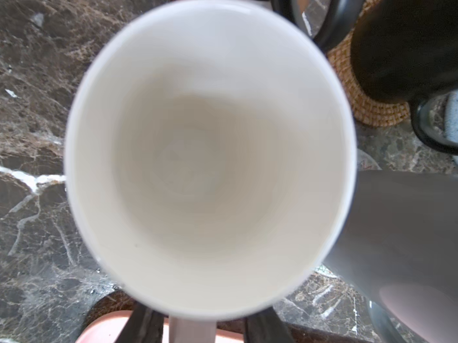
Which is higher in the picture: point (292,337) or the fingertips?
the fingertips
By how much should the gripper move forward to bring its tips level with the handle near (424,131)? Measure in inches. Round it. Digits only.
4
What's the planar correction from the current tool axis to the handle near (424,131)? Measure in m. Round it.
right 0.18 / up 0.04
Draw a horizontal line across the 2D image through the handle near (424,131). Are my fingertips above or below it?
below
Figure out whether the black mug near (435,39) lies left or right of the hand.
right
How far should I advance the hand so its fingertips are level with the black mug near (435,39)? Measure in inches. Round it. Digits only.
3
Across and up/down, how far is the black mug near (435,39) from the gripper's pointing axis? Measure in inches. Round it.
right 5 / up 4
